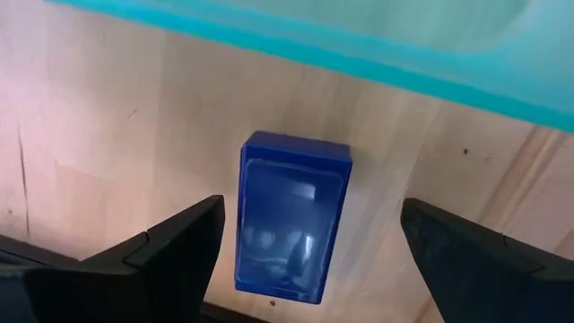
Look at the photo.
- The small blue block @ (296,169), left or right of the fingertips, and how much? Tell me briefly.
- Around 0.008 m to the left.
